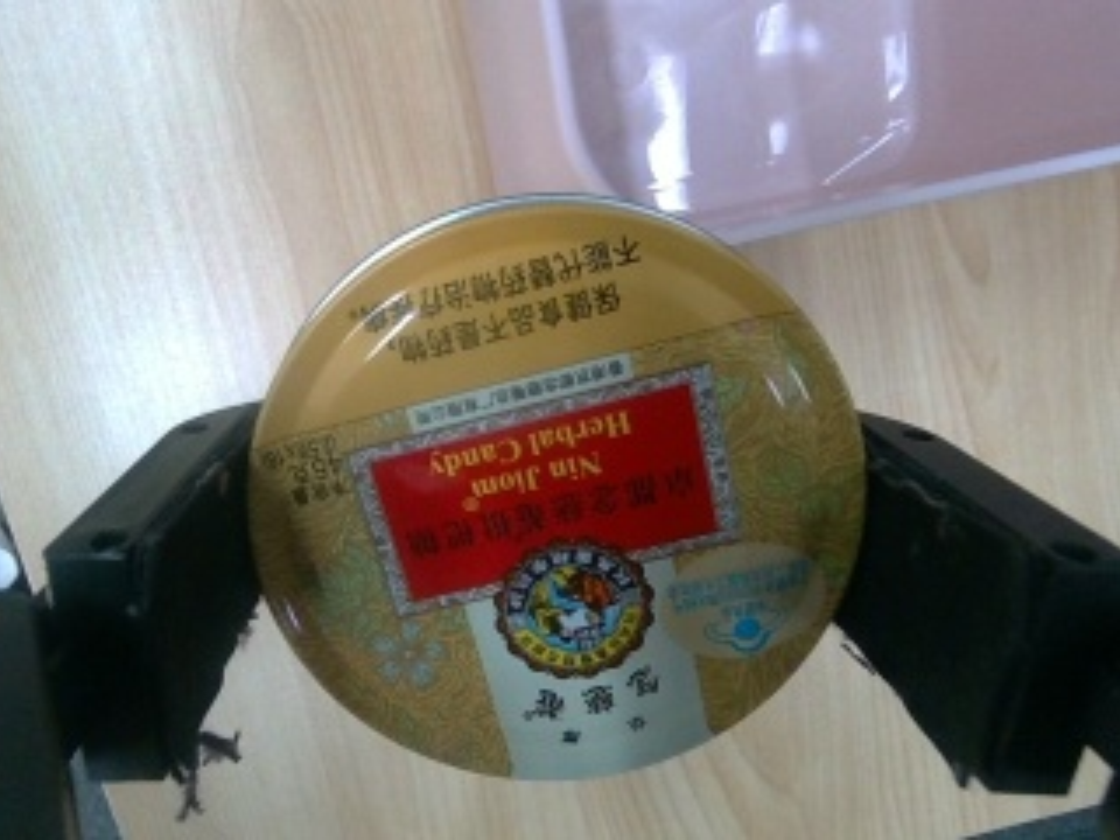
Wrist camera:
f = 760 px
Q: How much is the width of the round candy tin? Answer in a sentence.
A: In reality, the round candy tin is 2.6 in wide.
